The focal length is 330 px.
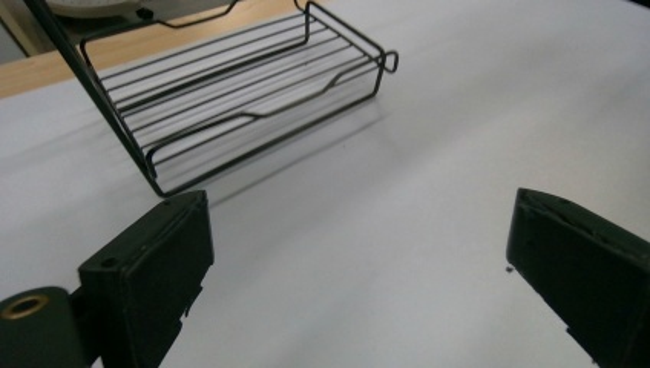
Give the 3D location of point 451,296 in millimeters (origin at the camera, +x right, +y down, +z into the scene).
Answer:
(74, 66, 194)

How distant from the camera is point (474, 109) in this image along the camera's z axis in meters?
0.300

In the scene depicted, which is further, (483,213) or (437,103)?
(437,103)

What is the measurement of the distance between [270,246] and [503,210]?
163 mm

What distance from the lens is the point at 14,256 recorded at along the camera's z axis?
0.197 meters

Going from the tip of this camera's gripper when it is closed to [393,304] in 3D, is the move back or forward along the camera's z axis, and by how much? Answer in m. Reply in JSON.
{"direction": "forward", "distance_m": 0.077}

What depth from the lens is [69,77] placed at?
32.8 cm

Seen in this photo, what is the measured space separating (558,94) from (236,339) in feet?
1.153

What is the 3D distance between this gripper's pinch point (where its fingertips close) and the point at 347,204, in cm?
11.8

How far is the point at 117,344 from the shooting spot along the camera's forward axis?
0.059m

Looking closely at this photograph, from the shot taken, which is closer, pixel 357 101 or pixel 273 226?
pixel 273 226

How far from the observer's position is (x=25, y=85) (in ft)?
1.044

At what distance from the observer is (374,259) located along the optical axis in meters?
0.207

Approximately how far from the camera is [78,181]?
0.761 feet

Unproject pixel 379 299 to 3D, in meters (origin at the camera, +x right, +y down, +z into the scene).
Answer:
(0.031, 0.067, 0.191)

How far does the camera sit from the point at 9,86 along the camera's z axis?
0.316 meters

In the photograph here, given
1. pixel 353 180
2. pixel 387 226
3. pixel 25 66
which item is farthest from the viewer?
pixel 25 66

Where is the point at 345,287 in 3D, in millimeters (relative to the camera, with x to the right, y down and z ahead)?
(12, 61, 195)

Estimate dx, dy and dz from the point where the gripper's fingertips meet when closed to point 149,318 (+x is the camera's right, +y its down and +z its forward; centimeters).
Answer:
(-4.3, 1.8, -5.1)

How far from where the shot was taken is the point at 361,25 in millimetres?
383

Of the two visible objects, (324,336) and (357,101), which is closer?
(324,336)

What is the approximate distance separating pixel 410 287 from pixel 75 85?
326 mm

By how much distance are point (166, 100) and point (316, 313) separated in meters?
0.223

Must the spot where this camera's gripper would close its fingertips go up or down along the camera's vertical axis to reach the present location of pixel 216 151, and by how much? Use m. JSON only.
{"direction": "up", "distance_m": 0.033}

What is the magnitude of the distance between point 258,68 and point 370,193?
0.176m

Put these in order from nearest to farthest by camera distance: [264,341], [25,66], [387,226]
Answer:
1. [264,341]
2. [387,226]
3. [25,66]

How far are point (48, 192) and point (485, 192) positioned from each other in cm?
30.6
